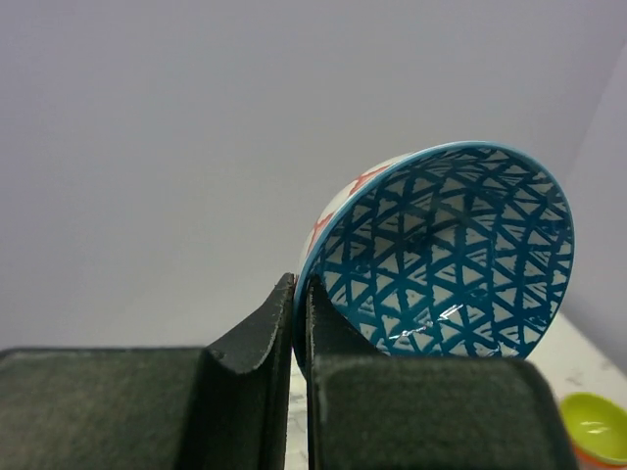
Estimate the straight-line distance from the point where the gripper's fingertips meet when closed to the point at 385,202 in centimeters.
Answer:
5.9

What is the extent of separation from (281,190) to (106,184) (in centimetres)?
25.6

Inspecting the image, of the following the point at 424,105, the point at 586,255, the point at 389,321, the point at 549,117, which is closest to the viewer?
the point at 389,321

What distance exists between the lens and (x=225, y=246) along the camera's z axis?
657 mm

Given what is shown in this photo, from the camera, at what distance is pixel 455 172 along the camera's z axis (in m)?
0.155

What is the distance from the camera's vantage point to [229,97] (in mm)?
518

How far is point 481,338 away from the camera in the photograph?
0.180 m

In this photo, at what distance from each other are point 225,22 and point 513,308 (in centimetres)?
46.6

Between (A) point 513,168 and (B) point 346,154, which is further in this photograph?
(B) point 346,154

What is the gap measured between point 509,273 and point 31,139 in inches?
22.00

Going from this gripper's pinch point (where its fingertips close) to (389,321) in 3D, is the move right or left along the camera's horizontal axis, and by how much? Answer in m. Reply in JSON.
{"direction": "right", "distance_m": 0.043}

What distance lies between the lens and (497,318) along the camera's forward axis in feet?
0.584

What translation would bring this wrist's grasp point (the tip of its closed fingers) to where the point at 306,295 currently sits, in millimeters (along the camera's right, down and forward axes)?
(4, -6, -26)

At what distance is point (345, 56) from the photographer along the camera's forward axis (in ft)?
1.742

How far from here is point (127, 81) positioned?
47.2 centimetres

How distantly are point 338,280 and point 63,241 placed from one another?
0.548 meters

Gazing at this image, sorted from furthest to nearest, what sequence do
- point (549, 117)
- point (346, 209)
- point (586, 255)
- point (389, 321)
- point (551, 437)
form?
point (586, 255), point (549, 117), point (389, 321), point (346, 209), point (551, 437)

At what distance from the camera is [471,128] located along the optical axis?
26.33 inches

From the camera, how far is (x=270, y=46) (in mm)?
498

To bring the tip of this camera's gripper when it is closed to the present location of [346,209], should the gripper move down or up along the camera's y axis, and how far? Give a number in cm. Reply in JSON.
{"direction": "up", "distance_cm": 3.4}

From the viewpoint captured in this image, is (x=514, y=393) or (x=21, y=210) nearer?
(x=514, y=393)

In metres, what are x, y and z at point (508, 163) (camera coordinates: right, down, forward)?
(0.069, -0.027, 0.138)

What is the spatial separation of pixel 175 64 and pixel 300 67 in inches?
6.37

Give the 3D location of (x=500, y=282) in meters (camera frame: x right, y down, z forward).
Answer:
(0.084, 0.021, 0.176)

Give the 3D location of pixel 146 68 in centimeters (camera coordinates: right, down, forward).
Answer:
(-21.5, -21.1, 46.9)

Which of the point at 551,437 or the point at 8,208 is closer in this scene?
the point at 551,437

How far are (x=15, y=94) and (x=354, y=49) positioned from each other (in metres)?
0.425
